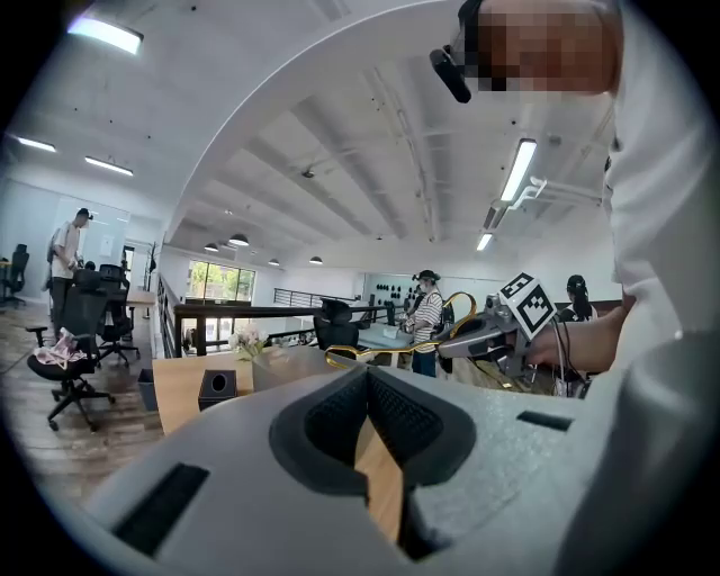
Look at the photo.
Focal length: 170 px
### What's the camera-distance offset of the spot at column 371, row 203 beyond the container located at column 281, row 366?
3.37 metres.

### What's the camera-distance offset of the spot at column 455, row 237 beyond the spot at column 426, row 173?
2.63 metres.

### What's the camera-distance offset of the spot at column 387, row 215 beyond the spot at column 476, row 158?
2.71 metres.

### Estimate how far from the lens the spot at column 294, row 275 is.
6.69 metres.

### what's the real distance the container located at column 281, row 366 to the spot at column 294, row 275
6.68 metres.

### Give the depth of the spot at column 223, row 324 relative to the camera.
6.34 metres.

